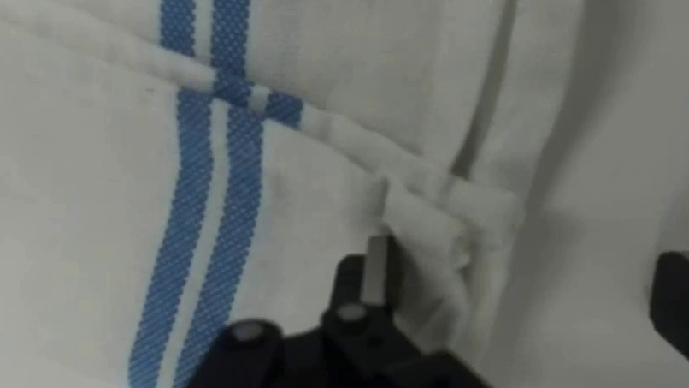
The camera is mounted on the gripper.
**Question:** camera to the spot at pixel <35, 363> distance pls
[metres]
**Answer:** Roughly 0.223 metres

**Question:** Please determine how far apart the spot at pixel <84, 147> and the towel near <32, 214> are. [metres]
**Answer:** Roughly 0.029 metres

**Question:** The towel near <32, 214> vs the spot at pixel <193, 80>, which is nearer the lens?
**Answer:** The spot at pixel <193, 80>

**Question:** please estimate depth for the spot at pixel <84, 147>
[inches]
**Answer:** Roughly 7.2 inches

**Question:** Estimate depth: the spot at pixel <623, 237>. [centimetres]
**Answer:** Roughly 14.2 centimetres

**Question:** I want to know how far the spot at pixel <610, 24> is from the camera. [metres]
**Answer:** Roughly 0.130 metres

